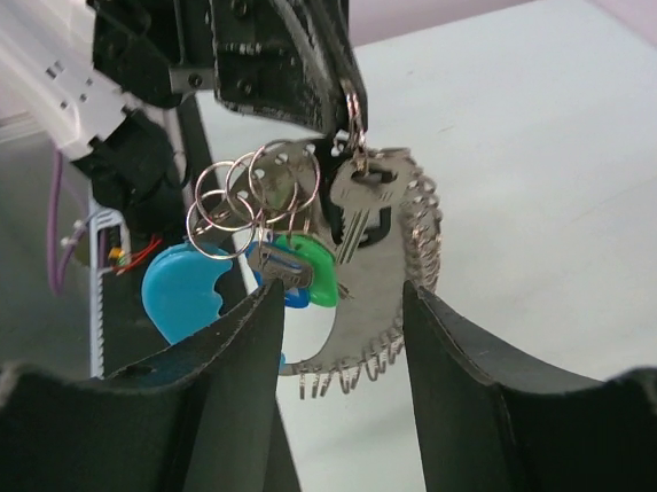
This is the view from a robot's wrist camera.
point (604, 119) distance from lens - 58.4 cm
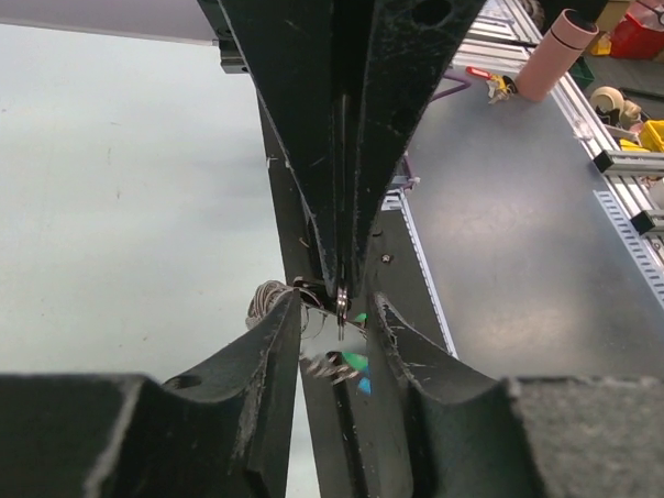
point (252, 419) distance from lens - 6.6 cm
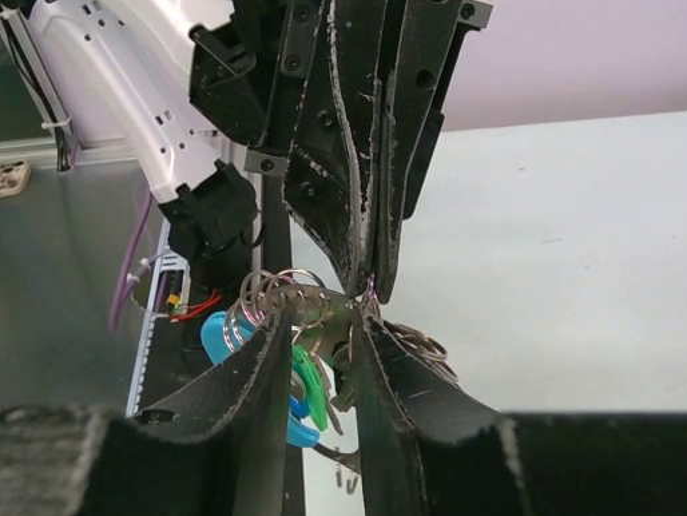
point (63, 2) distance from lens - 41.2 cm
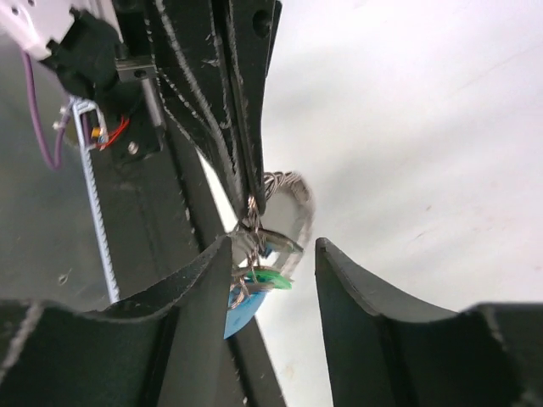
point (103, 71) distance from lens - 40.2 cm
